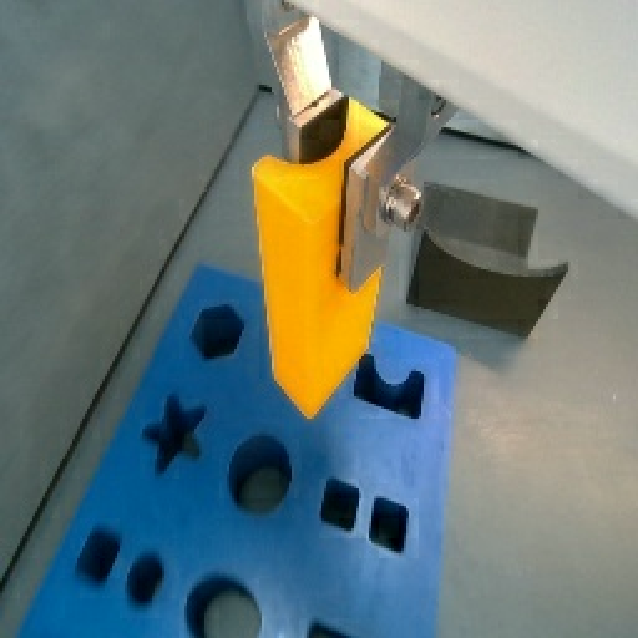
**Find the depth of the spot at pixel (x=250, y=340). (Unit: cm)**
31.1 centimetres

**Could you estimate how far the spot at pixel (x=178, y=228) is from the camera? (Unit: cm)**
42.1 centimetres

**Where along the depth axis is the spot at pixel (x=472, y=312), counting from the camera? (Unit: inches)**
14.8 inches

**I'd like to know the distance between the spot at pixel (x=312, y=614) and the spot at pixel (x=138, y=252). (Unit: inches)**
10.9 inches

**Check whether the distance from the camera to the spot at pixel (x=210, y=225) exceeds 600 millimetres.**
No

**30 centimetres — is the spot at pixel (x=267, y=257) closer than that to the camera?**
Yes

